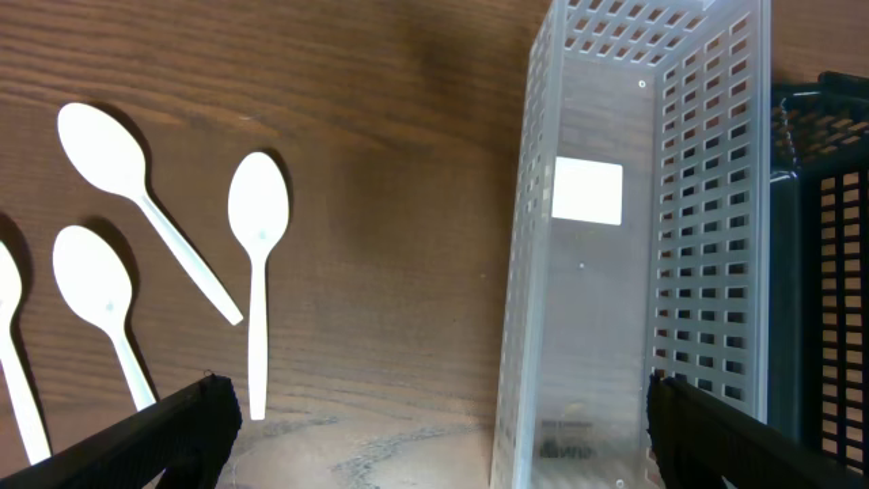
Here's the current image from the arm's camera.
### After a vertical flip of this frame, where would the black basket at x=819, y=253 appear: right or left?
Right.

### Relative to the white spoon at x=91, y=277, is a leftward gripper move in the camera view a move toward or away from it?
Toward.

